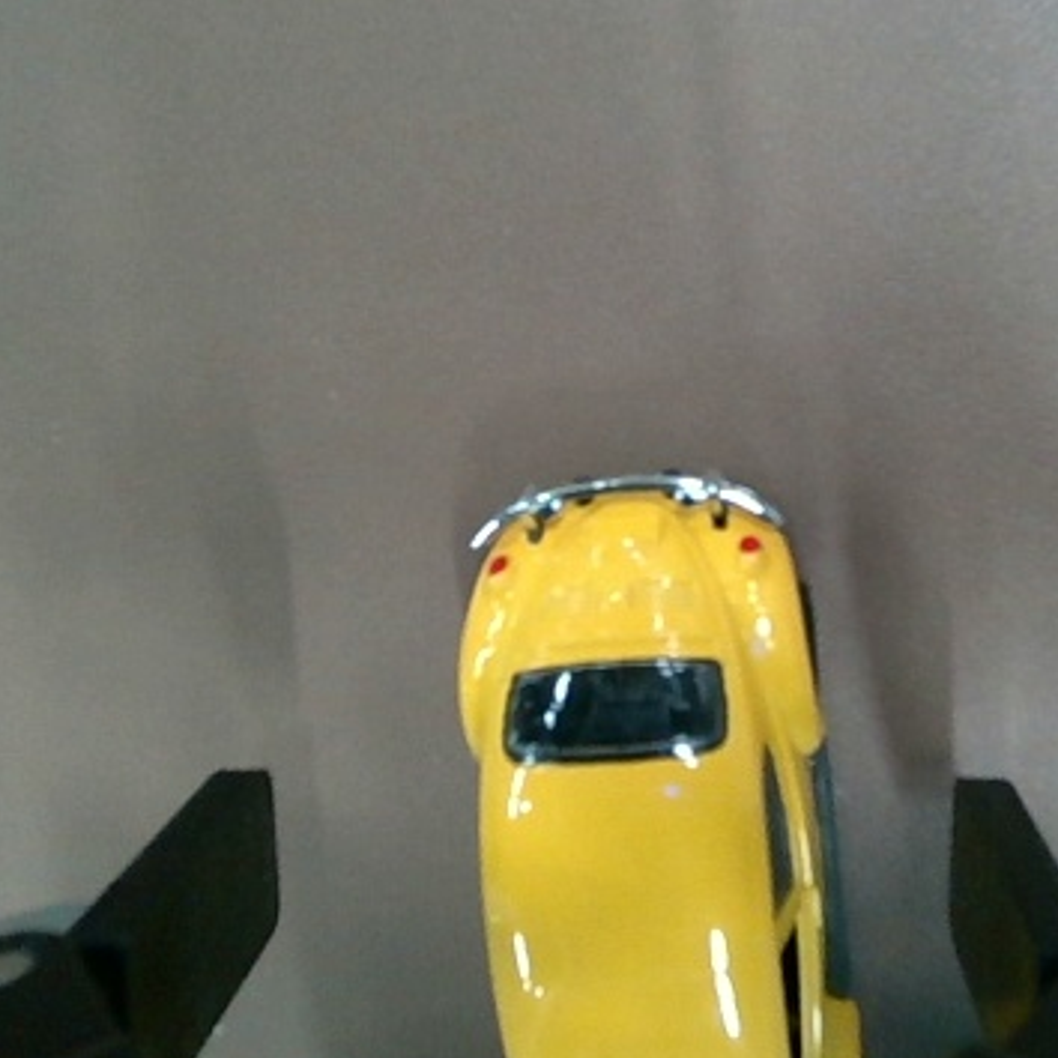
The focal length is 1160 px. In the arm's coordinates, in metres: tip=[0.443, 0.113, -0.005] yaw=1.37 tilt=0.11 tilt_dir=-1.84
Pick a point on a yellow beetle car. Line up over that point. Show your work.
Yellow beetle car: at (638, 856)
Going straight down, the gripper lands at: (624, 805)
Offset right in the picture ~ 0.007 m
Offset up in the picture ~ 0.011 m (measured in the arm's xy plane; from this camera angle, the point appears below the landing spot)
Picture right, in the arm's axes = (cos(yaw), sin(yaw)) = (cos(1.37), sin(1.37)) = (0.199, 0.980)
Picture up, in the arm's axes = (-sin(yaw), cos(yaw)) = (-0.980, 0.199)
Move = offset right * picture right + offset up * picture up = 0.007 * (0.199, 0.980) + 0.011 * (-0.980, 0.199) = (-0.009, 0.009) m
Target = tip + move = (0.443, 0.113) + (-0.009, 0.009) = (0.434, 0.122) m
Distance to move = sqrt((-0.009)**2 + 0.009**2) = 0.013 m
Lined up before moving (within 0.02 m)? 0.013 < 0.02, so yes
